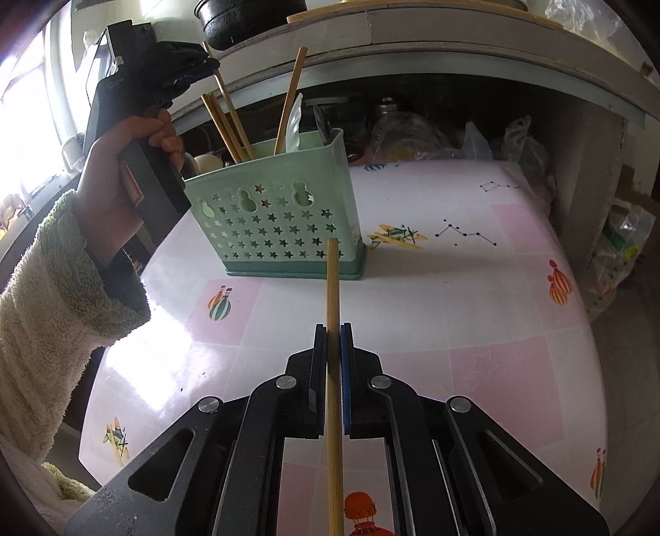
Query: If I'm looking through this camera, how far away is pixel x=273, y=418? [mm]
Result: 62
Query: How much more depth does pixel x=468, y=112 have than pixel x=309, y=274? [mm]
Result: 303
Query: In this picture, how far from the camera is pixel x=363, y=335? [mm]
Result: 213
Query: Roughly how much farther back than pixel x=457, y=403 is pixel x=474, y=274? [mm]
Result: 161
